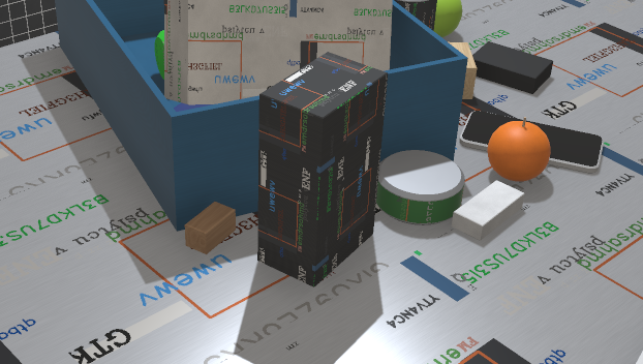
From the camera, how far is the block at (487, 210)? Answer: 934 mm
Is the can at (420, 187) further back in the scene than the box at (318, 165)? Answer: yes
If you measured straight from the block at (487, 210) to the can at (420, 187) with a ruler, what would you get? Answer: 67 mm
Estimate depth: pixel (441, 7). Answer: 1229 mm
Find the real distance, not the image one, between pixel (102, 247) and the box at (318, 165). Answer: 228 mm
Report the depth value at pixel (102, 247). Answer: 891 mm
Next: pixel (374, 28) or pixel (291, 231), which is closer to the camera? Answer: pixel (291, 231)
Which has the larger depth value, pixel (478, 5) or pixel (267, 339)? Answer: pixel (478, 5)
